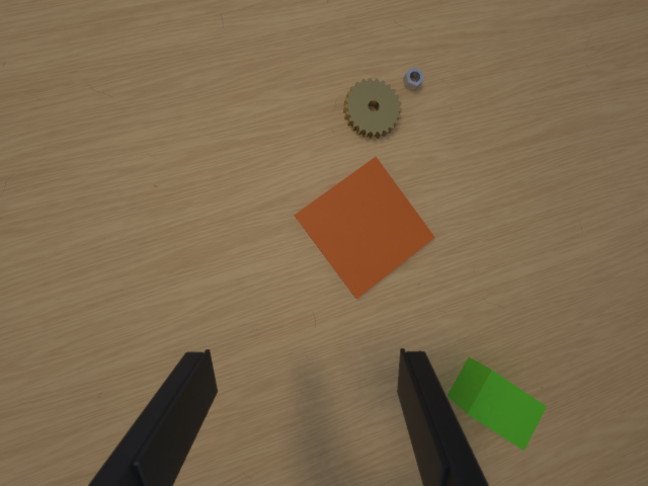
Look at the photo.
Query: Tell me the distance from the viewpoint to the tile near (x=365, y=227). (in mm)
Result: 196 mm
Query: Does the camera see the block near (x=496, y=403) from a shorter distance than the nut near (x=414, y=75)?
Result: yes
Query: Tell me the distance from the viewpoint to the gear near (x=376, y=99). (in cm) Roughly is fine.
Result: 20 cm
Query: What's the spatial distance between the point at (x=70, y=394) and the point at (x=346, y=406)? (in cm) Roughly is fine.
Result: 18 cm
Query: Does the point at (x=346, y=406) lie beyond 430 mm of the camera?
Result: no
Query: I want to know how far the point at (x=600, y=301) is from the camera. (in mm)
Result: 217 mm
